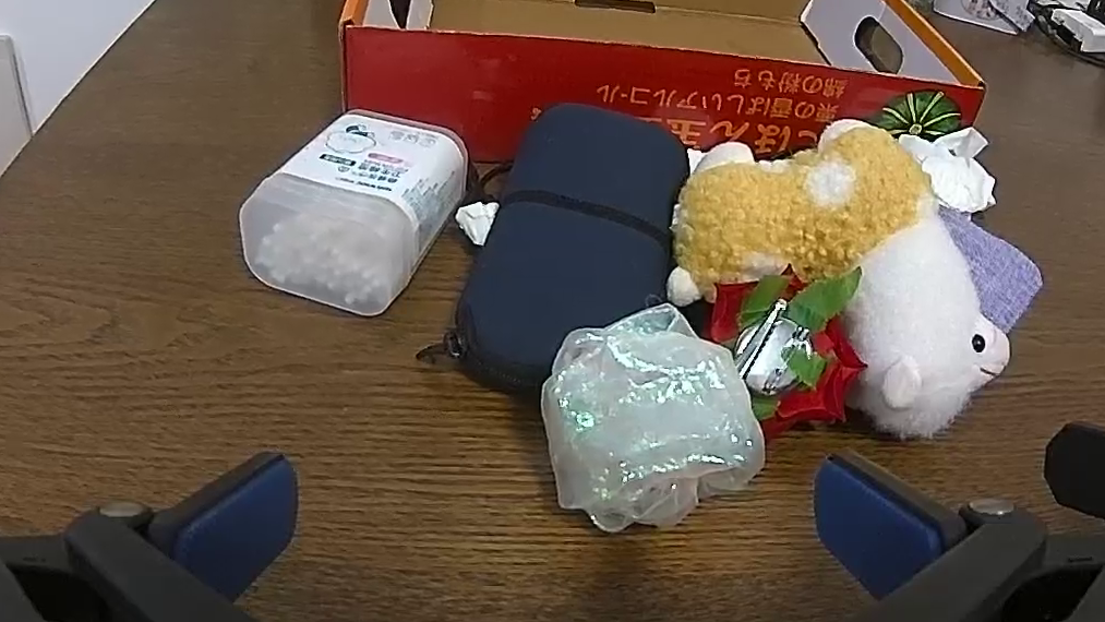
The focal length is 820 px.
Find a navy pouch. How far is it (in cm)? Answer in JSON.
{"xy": [565, 250], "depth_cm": 29.6}
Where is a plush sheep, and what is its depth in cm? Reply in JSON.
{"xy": [881, 283], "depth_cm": 27.2}
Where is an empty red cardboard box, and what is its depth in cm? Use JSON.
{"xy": [652, 75], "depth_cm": 36.7}
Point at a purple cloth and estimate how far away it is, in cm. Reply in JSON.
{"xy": [996, 266], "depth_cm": 32.6}
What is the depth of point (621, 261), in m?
0.296
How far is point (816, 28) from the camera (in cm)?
57.1
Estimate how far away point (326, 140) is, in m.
0.323
